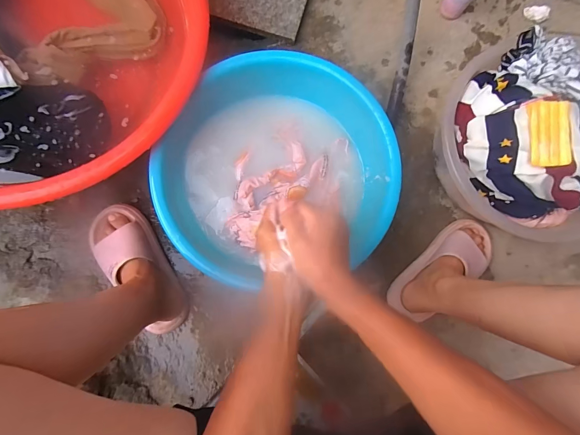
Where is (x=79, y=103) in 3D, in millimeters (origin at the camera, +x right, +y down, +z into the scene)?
(-366, -198, 555)

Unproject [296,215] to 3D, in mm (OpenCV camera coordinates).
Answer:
(7, -2, 344)

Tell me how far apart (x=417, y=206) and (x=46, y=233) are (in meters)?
0.75

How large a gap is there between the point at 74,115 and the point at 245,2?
1.396 ft

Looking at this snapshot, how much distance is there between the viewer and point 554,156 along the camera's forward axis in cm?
48.3

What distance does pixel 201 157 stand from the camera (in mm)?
580

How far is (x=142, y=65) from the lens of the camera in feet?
1.93

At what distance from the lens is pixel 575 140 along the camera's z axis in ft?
1.59

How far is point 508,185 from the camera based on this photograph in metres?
0.53

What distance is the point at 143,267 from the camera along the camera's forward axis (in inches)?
21.47

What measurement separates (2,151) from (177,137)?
11.40 inches

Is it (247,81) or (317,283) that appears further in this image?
(247,81)

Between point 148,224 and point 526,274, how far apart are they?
0.80 metres

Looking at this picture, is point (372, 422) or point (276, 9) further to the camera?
point (276, 9)

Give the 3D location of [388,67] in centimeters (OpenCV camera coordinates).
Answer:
(22.0, -33.5, 71.2)

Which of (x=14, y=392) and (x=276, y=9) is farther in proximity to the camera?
(x=276, y=9)

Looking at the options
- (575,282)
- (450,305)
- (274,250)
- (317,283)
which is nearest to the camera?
(317,283)

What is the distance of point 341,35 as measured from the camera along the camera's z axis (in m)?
0.72

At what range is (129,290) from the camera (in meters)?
0.46

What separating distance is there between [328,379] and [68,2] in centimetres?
90.2

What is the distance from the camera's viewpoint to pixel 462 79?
0.57 metres

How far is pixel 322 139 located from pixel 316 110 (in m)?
0.06

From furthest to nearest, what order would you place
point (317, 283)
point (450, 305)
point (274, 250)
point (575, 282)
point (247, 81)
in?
point (575, 282)
point (247, 81)
point (450, 305)
point (274, 250)
point (317, 283)
